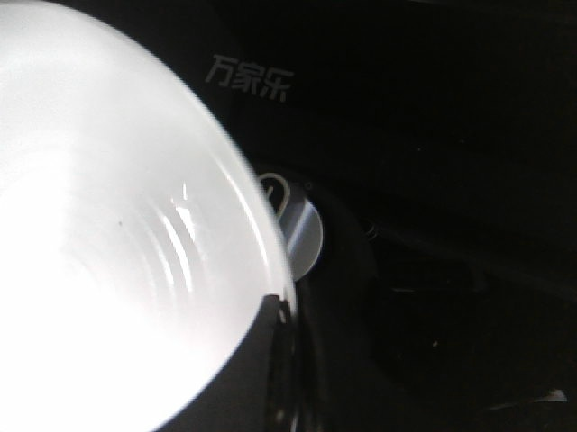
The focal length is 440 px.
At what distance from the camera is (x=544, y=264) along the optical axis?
0.541 feet

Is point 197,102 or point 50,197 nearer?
point 50,197

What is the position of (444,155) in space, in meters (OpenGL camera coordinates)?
(0.065, 0.021, -0.182)

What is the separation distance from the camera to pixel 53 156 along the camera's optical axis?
0.16m

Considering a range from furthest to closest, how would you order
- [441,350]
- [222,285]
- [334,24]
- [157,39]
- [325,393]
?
[157,39] > [334,24] > [441,350] > [222,285] > [325,393]

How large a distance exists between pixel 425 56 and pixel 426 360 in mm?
124

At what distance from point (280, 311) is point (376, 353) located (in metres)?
0.09

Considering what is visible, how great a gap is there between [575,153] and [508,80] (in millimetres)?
38

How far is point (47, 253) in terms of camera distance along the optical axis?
160mm

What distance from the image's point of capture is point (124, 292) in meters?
0.15

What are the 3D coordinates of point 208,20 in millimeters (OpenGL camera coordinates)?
(-39, 93, -224)

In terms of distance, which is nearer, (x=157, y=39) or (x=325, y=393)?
(x=325, y=393)

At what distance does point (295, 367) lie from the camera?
8.7cm

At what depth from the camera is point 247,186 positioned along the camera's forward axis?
5.52 inches

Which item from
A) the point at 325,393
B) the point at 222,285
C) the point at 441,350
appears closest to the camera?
the point at 325,393

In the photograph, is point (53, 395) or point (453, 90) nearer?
point (53, 395)

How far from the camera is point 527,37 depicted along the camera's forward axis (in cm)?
17.9

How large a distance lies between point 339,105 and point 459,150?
0.05m

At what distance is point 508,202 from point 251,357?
0.13 meters

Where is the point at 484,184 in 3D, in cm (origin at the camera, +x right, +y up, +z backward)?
(7.8, 0.8, -17.5)

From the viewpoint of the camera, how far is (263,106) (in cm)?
20.7

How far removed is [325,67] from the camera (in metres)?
0.20

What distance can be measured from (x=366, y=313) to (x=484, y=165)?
2.98 inches
